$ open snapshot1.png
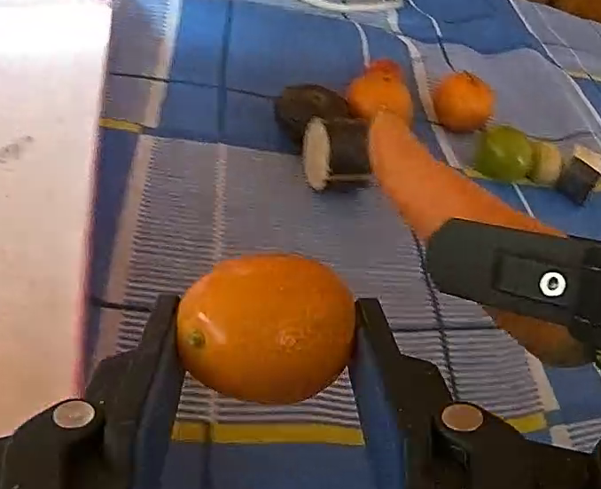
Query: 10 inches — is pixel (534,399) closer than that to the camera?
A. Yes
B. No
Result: A
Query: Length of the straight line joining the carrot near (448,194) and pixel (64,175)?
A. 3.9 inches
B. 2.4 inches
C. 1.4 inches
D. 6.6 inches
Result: D
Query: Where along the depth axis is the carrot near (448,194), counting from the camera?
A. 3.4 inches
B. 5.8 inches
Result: B
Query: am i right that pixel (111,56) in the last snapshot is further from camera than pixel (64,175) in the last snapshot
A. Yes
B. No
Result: A
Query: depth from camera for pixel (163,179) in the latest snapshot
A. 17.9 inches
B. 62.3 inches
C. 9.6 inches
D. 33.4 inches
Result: C
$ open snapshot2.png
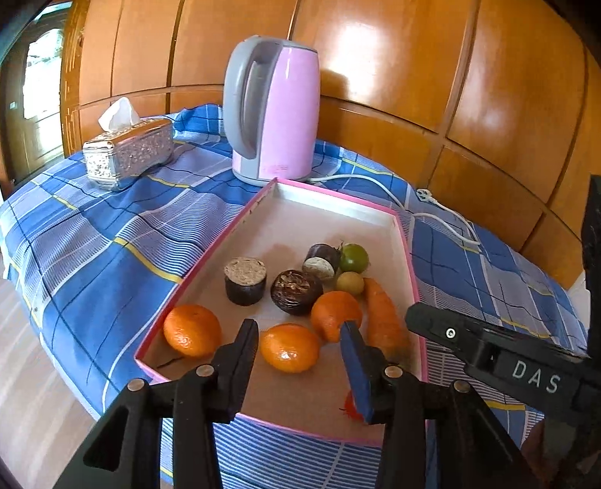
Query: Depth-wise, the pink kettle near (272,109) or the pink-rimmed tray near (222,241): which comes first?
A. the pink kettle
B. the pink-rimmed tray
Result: B
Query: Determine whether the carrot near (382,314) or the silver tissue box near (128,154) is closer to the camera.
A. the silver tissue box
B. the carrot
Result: B
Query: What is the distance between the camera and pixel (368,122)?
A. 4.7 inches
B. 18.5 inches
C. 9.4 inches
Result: B
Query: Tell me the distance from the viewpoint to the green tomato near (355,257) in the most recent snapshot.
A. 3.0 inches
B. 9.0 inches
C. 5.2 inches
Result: B
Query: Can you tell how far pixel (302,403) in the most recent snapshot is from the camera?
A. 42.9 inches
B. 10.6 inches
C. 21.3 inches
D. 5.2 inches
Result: D
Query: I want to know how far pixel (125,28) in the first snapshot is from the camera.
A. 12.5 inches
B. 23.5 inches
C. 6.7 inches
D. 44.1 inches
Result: A
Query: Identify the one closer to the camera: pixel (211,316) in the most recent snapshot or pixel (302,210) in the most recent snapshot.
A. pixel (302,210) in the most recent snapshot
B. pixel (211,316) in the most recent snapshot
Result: B
